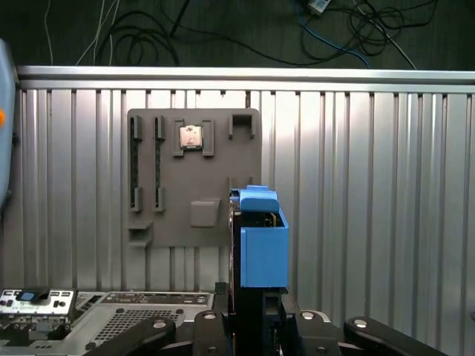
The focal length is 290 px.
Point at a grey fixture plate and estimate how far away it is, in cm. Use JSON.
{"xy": [179, 201], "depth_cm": 46.4}
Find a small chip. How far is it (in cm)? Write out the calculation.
Pixel: (191, 136)
Endpoints: (179, 137), (202, 137)
Span in pixels = 202 - 179 = 23 px
Actual span ≈ 3.4 cm
Depth = focal length * actual span / span in pixels = 290 * 3.4 / 23 = 42.9 cm
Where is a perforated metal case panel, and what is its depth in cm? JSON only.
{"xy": [112, 307], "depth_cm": 41.1}
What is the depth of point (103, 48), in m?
1.31
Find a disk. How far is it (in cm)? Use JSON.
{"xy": [261, 245], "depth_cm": 12.1}
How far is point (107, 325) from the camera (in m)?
0.36
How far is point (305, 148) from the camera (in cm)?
47.2
